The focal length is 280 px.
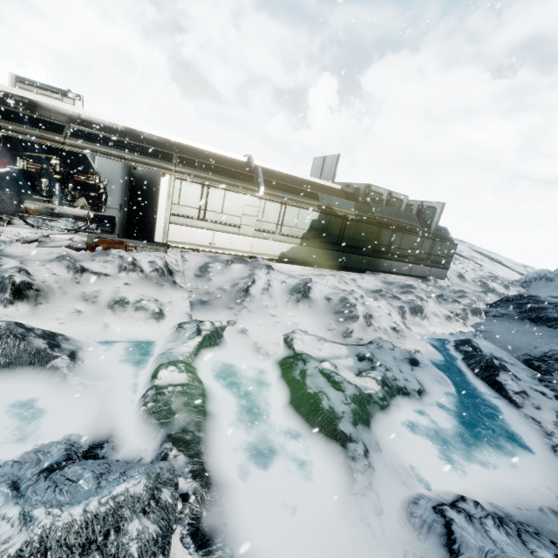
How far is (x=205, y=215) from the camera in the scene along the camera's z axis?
1168 cm

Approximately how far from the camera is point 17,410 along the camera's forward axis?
426 cm

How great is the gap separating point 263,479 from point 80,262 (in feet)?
23.2

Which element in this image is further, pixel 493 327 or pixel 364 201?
pixel 364 201

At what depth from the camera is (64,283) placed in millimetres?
6828

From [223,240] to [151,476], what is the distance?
33.0 feet

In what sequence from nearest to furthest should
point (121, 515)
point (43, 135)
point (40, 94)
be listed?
point (121, 515) → point (43, 135) → point (40, 94)

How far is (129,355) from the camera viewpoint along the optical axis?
6062 millimetres

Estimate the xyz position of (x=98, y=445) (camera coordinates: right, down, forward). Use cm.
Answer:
(-235, 216, 363)

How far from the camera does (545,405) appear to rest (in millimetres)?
7395

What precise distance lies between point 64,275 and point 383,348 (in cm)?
881

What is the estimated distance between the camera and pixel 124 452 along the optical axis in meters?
3.74

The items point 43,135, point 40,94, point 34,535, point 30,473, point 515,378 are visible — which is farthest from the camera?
point 40,94

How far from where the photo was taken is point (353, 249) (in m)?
15.4

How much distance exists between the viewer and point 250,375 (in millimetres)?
6250

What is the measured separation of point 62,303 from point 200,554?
601 centimetres

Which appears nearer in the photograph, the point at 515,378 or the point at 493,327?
the point at 515,378

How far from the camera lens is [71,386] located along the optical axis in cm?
467

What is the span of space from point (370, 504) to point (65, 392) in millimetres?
4951

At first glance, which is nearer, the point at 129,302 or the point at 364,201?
the point at 129,302

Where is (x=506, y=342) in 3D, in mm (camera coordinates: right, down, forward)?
(9533, 2653, 11711)

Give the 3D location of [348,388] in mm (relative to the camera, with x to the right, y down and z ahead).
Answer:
(1395, 2201, 5613)

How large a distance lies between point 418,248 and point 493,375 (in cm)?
1071
